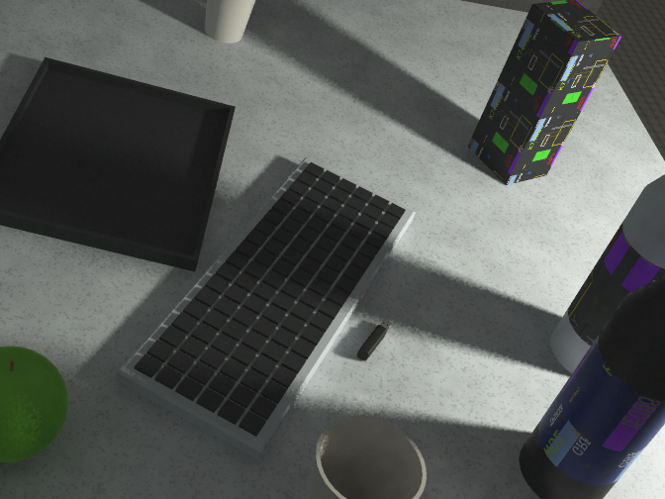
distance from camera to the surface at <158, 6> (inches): 47
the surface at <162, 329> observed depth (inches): 32
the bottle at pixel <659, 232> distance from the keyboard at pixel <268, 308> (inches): 13
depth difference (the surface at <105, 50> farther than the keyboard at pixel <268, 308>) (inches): 10
